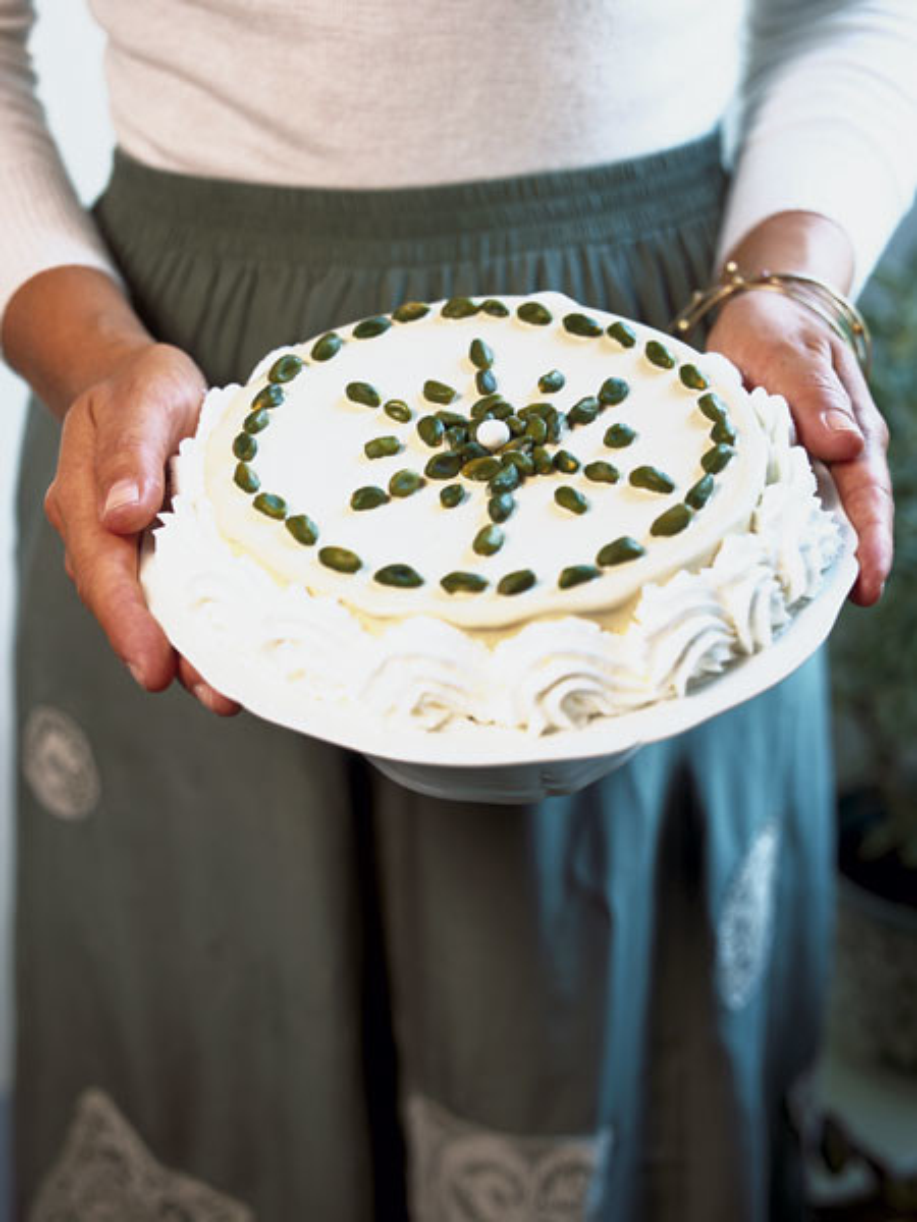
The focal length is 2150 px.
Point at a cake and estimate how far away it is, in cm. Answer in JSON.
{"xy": [492, 520], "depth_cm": 81.6}
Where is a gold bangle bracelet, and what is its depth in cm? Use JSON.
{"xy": [787, 288], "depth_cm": 92.0}
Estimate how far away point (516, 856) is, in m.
0.975
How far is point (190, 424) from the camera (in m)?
0.893
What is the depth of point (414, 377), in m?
0.888
